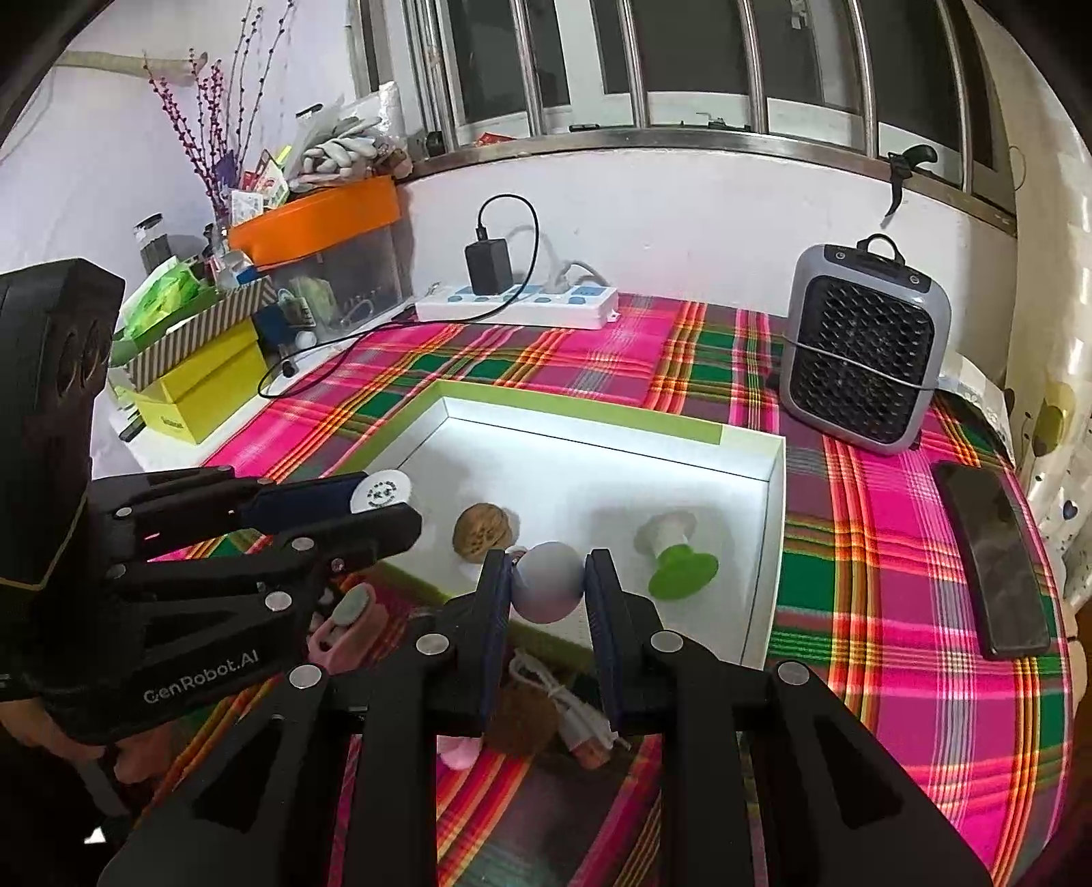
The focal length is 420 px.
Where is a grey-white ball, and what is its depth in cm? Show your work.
Pixel: (547, 577)
Edges: (546, 624), (549, 543)
Span in pixels = sqrt((549 - 546)^2 + (624 - 543)^2) = 81 px
Real span: about 2.3 cm
Depth = focal length * real span / span in pixels = 420 * 2.3 / 81 = 11.9 cm
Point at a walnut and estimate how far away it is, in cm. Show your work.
Pixel: (483, 528)
Edges: (454, 547), (506, 517)
Span in pixels = sqrt((506 - 454)^2 + (547 - 517)^2) = 60 px
Real span: about 3.0 cm
Depth = focal length * real span / span in pixels = 420 * 3.0 / 60 = 21.0 cm
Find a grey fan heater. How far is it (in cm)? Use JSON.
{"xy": [866, 337], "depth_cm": 19.5}
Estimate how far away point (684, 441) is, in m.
0.235
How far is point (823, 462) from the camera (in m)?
0.234
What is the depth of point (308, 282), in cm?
46.9
